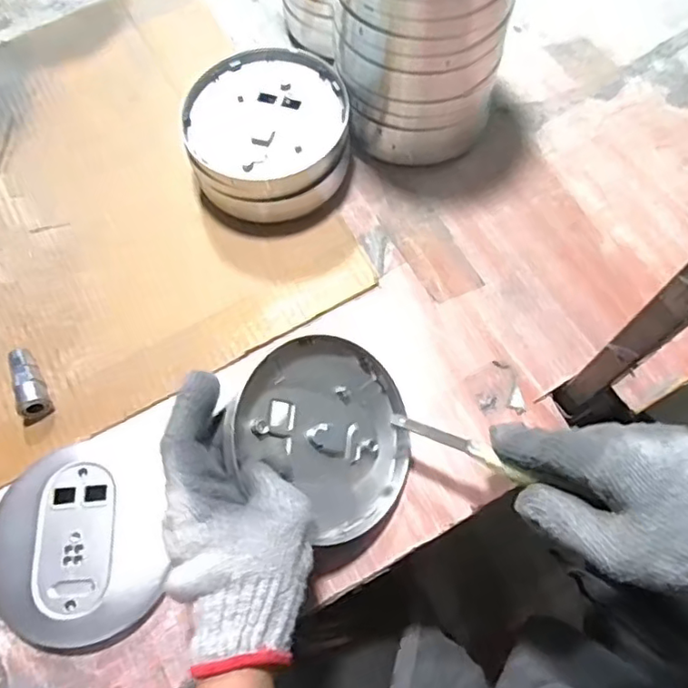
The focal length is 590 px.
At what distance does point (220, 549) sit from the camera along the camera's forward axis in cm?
31.8

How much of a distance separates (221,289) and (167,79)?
0.804ft

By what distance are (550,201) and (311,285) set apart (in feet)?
0.722

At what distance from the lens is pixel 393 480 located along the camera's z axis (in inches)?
16.63

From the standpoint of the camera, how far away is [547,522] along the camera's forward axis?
1.124ft

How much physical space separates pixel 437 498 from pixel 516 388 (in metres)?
0.104

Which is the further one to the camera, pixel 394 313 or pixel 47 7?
pixel 47 7

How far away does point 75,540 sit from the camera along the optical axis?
40.6 centimetres

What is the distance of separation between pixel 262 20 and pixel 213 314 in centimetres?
32.4

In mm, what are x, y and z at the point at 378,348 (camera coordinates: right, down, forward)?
(27, 4, 468)

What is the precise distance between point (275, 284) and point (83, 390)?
17.3cm

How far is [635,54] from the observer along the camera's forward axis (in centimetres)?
56.5

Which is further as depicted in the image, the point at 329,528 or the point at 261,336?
the point at 261,336

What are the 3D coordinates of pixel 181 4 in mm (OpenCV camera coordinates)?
(-169, -353, 610)

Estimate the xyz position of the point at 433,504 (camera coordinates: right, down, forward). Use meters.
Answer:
(0.064, 0.115, 0.424)

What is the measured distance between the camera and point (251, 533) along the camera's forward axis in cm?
32.9

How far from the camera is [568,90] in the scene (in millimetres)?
555

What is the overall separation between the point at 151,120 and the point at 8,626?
0.438 metres

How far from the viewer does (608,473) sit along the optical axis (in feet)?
1.022

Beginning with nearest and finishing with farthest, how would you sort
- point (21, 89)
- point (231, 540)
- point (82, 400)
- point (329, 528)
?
point (231, 540) < point (329, 528) < point (82, 400) < point (21, 89)

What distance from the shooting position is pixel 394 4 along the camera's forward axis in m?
0.408

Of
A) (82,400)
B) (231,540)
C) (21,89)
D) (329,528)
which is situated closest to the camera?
(231,540)
